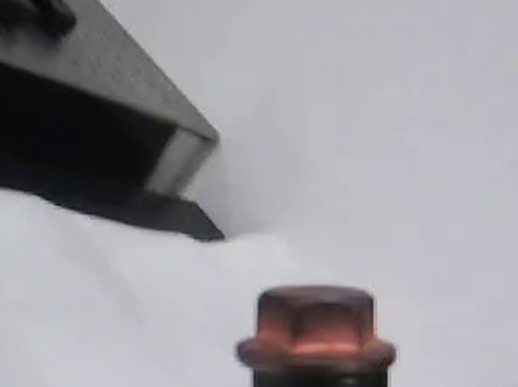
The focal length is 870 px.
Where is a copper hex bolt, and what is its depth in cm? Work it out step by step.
Position in the image: (316, 328)
Opposite edges: (317, 285), (317, 368)
Size in the image = 368 − 285 = 83 px
True size ≈ 1.1 cm
Distance = focal length × true size ÷ size in the image = 870 × 1.1 ÷ 83 = 11.5 cm
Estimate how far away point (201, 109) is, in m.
0.88
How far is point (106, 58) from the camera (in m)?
0.80
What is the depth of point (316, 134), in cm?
81.5
